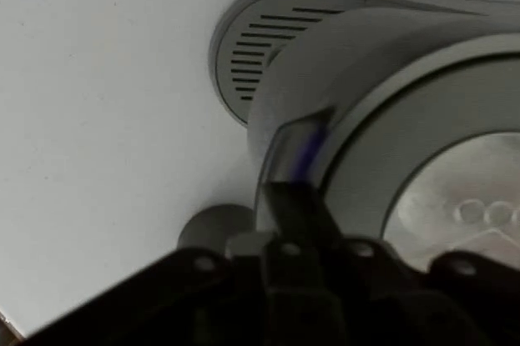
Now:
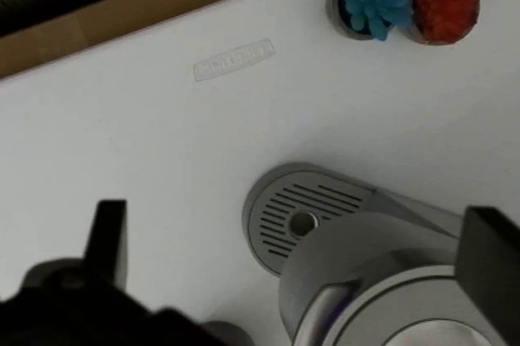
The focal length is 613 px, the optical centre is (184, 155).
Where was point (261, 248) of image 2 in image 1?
[242, 106]
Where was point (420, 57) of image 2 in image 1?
out of view
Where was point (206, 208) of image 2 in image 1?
[163, 76]
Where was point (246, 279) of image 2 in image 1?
[239, 149]
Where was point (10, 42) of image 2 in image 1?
out of view
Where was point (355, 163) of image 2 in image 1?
out of view
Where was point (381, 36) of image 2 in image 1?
out of view
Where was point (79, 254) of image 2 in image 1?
[31, 172]
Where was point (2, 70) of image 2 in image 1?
out of view
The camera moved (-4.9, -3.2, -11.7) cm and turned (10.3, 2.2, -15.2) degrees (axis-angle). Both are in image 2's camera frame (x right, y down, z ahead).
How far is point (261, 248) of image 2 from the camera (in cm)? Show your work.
Match in image 1: (242, 106)
Lens distortion: small
Without the rotation = (242, 106) rotated by (-10.3, -2.2, 15.2) degrees = (215, 229)
Parallax in x = 215 − 261 = -46 px
Pixels from centre = 215 − 184 = 31 px
Depth = (focal length × move right − pixels from centre × move ahead) / parallax = (613 × (-4.9) − 31 × (-11.7)) / (-46) = (-3003.7 − (-362.7)) / (-46) = -2641 / (-46) = 57.4 cm
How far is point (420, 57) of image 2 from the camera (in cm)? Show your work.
Match in image 1: out of view, so can't triangulate
Estimated depth ≈ 56.9 cm
